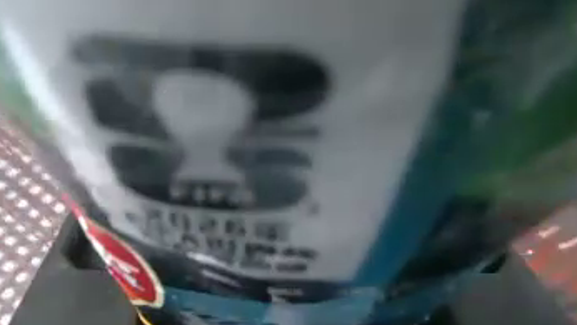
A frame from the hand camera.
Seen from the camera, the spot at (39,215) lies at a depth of 31 cm.
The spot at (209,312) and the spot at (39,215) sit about 28 cm from each other.
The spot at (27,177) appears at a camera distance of 32 cm.
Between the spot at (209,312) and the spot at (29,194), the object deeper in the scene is the spot at (29,194).
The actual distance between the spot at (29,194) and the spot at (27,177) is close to 1 cm.
